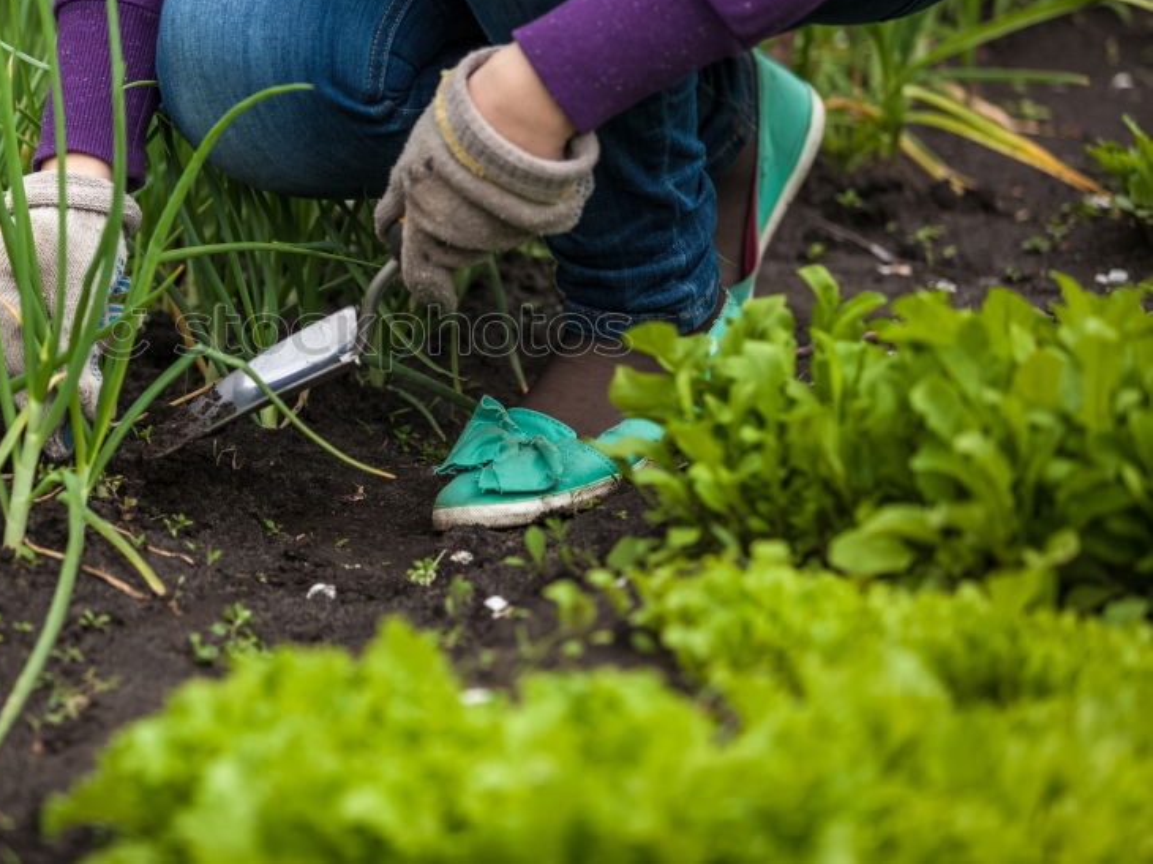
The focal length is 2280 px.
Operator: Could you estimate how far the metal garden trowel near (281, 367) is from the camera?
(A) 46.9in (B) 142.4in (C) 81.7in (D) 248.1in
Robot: (A)
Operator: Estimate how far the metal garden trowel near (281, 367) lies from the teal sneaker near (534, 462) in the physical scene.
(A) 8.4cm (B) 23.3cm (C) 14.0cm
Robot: (C)
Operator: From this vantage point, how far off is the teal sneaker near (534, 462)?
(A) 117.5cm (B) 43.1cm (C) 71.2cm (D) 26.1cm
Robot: (A)
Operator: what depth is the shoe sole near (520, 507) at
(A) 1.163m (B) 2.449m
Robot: (A)
